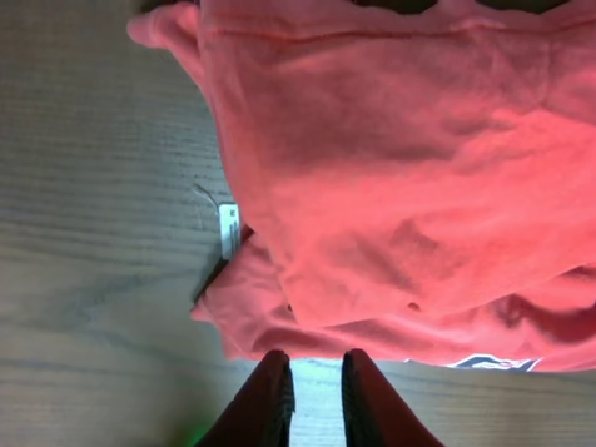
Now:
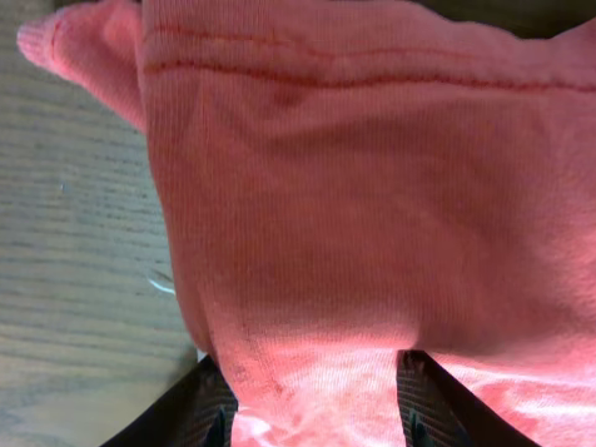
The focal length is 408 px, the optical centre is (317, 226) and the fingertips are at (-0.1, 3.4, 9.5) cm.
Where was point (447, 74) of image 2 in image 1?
[357, 31]
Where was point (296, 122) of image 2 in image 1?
[282, 62]
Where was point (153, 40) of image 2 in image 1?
[208, 20]
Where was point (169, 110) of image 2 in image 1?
[218, 59]
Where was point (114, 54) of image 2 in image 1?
[185, 33]
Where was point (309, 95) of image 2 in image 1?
[288, 47]
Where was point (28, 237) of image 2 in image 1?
[111, 163]
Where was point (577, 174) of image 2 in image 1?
[427, 76]
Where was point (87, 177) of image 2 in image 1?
[152, 117]
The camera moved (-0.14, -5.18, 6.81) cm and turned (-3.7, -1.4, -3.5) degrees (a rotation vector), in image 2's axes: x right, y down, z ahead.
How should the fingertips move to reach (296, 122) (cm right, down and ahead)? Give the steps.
Match in image 1: (282, 62)
Lens distortion: small
With the camera's turn undone = (282, 62) rotated by (3.7, 1.4, 3.5) degrees = (302, 29)
Shift in y = 29 - 122 = -93 px
Pixels from centre = 29 - 226 = -197 px
Depth = (focal length * move down - pixels from centre * move ahead) / shift = (408 * (-5.18) - (-197) * 6.81) / (-93) = (-2113.44 - (-1341.57)) / (-93) = -771.87 / (-93) = 8.3 cm
Right of the camera = (x - centre x) * depth / focal length = (296 - 317) * 8.3 / 408 = -0.4 cm
Down from the camera = (y - centre y) * depth / focal length = (122 - 226) * 8.3 / 408 = -2.1 cm
Offset = (right, down, depth) - fingertips = (-0.4, -2.1, 8.3) - (-0.1, 3.4, 9.5) = (-0.3, -5.5, -1.2) cm
Is that point where the fingertips would close? no
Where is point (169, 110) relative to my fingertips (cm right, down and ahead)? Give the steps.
Match in image 1: (218, 59)
Lens distortion: small
With the camera's turn undone = (218, 59) rotated by (3.7, 1.4, 3.5) degrees = (237, 23)
Shift in y = 23 - 110 = -87 px
Pixels from centre = 23 - 226 = -203 px
Depth = (focal length * move down - pixels from centre * move ahead) / shift = (408 * (-5.18) - (-203) * 6.81) / (-87) = (-2113.44 - (-1382.43)) / (-87) = -731.01 / (-87) = 8.4 cm
Right of the camera = (x - centre x) * depth / focal length = (169 - 317) * 8.4 / 408 = -3.0 cm
Down from the camera = (y - centre y) * depth / focal length = (110 - 226) * 8.4 / 408 = -2.4 cm
Offset = (right, down, depth) - fingertips = (-3.0, -2.4, 8.4) - (-0.1, 3.4, 9.5) = (-2.9, -5.8, -1.1) cm
Is that point where the fingertips would close? no
